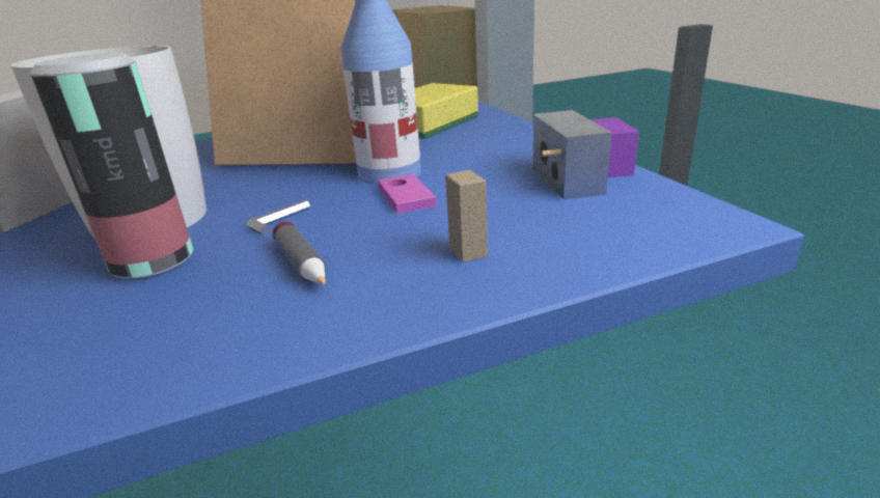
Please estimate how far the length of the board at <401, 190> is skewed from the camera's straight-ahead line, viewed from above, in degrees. 18 degrees
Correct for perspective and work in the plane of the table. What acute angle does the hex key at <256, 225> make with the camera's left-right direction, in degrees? 46 degrees
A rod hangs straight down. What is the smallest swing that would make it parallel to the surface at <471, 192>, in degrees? 0 degrees
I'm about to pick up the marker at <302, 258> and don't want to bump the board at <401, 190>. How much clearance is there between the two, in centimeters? 7.8 centimetres
